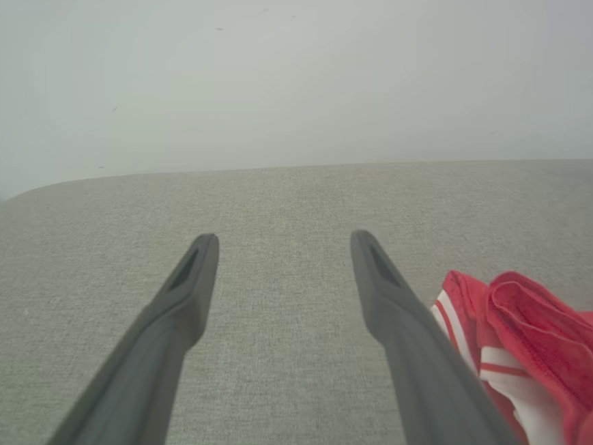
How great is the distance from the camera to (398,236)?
0.298m

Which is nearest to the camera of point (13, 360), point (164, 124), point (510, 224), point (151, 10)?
point (13, 360)

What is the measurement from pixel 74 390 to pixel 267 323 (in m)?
0.121

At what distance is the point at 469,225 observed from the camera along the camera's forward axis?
30.8cm

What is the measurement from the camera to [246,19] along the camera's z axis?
517 millimetres

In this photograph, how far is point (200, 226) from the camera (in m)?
0.329

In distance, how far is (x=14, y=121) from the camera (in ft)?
2.037

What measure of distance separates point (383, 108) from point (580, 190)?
0.329m

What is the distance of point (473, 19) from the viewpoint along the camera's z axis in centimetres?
50.9

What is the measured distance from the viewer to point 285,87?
0.572 m

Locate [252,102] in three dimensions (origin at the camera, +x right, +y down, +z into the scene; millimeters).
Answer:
(-78, -214, 589)

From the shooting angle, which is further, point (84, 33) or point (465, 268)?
point (84, 33)

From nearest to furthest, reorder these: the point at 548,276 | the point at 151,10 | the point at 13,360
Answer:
the point at 13,360 < the point at 548,276 < the point at 151,10

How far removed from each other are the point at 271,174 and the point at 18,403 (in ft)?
1.098

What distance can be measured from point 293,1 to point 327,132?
21.5 cm

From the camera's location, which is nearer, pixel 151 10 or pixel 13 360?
pixel 13 360

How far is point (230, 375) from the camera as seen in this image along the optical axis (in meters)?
0.199

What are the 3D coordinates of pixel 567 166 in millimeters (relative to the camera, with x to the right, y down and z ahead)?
(355, -74, 420)

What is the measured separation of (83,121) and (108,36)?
0.168 meters

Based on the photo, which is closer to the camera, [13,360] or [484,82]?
[13,360]

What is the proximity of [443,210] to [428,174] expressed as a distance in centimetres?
10.0

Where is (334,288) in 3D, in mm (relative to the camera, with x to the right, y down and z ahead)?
(29, 49, 252)

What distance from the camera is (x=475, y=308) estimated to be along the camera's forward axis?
19.8cm
